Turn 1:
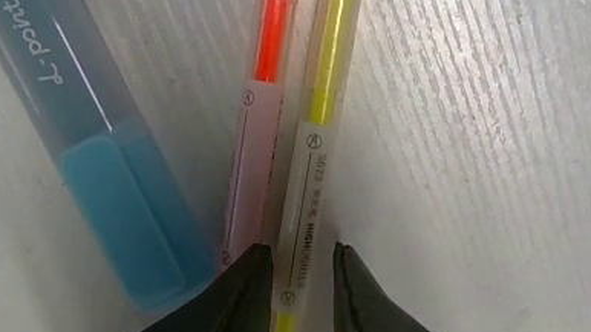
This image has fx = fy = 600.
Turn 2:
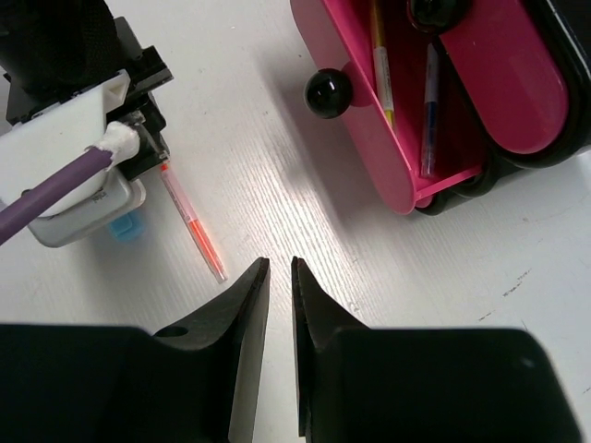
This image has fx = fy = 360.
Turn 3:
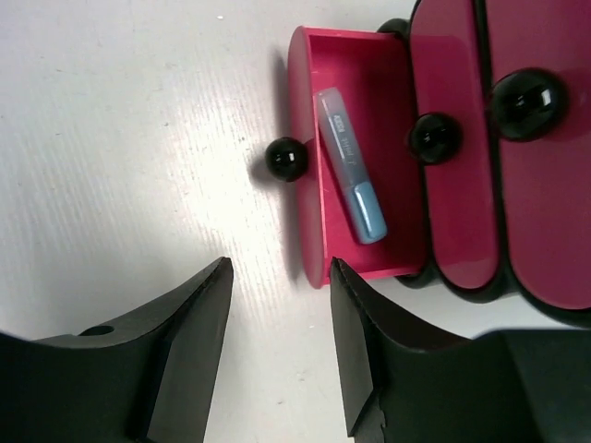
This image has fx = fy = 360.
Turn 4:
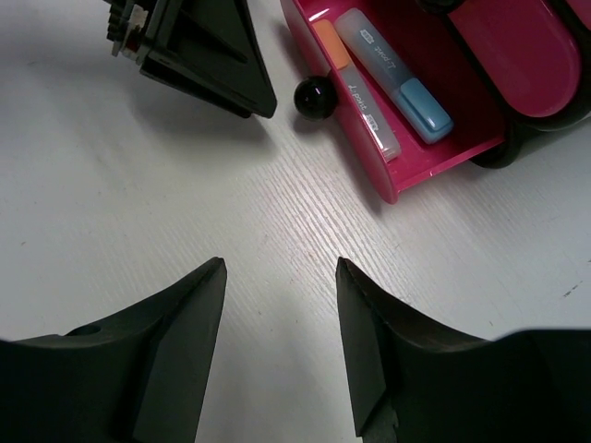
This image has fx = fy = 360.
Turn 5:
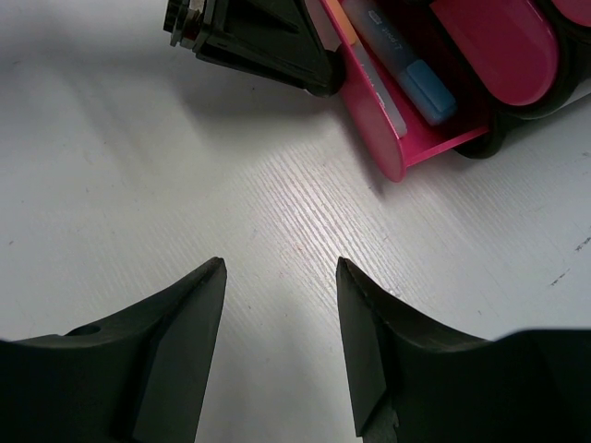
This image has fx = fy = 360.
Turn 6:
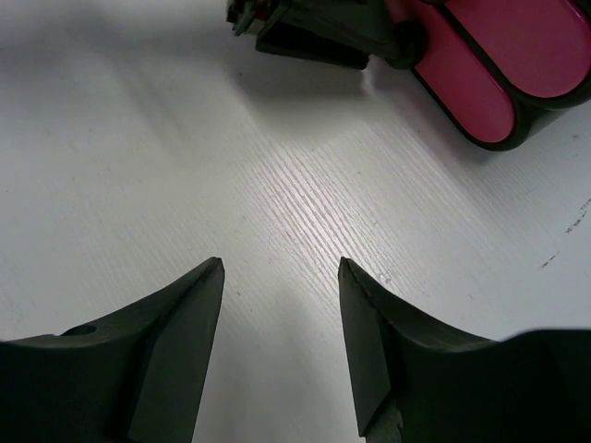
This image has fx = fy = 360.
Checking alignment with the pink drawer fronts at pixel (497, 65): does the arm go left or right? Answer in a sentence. With respect to the fingers, the pink drawer fronts at pixel (497, 65) are located on the right.
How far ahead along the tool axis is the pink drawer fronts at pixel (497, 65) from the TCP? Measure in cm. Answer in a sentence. The forward distance from the fingertips along the approach axis to the pink drawer fronts at pixel (497, 65) is 12.0 cm.
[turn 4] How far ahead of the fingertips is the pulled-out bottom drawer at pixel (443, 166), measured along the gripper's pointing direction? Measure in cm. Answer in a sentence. Projected onto the approach axis, the distance from the fingertips to the pulled-out bottom drawer at pixel (443, 166) comes to 9.4 cm.
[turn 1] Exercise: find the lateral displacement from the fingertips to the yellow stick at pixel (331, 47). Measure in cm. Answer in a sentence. The arm's lateral step to align the jaws with the yellow stick at pixel (331, 47) is 0.7 cm right.
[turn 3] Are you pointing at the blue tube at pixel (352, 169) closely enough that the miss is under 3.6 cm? Nope
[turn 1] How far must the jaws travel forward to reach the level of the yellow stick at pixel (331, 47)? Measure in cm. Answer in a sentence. Along the tool axis, the yellow stick at pixel (331, 47) sits beyond the tool tip by 3.7 cm.
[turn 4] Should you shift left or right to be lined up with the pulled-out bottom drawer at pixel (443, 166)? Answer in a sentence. To grasp the pulled-out bottom drawer at pixel (443, 166), the jaws have to slide right.
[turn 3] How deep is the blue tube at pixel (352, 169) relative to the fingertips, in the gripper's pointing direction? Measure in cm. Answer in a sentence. Measured along the approach axis, the fingertips are short of the blue tube at pixel (352, 169) by 11.9 cm.
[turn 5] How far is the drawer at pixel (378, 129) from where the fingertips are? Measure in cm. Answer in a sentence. The Euclidean distance from the gripper fingertips to the drawer at pixel (378, 129) is 12.9 cm.
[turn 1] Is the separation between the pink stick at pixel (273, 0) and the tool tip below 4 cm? Nope
